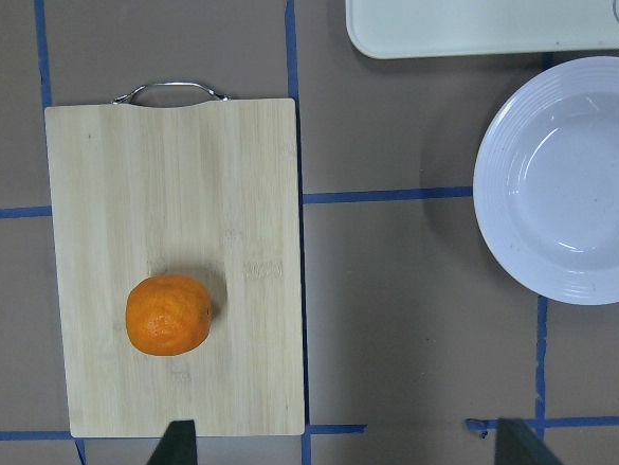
<question>Is the orange less than 20 centimeters from where the fingers end? (yes/no)</question>
<answer>no</answer>
<question>Break down the path from the hand to the white round plate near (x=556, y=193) into its three gripper-frame parts. Answer in a sentence.</question>
<answer>That's 23.0 centimeters to the right, 8.4 centimeters up and 31.8 centimeters forward.</answer>
